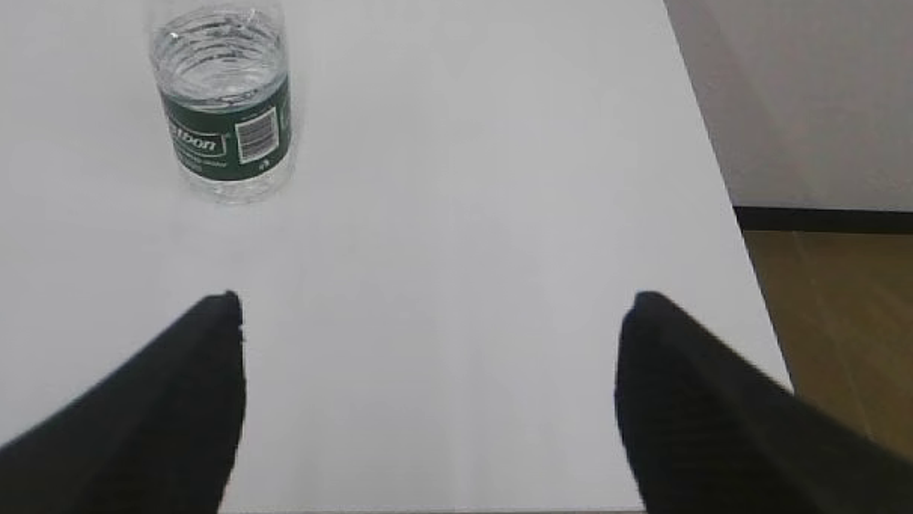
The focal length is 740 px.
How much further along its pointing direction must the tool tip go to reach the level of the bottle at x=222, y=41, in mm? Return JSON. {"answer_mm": 205}
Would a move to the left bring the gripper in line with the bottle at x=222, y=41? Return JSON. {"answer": true}
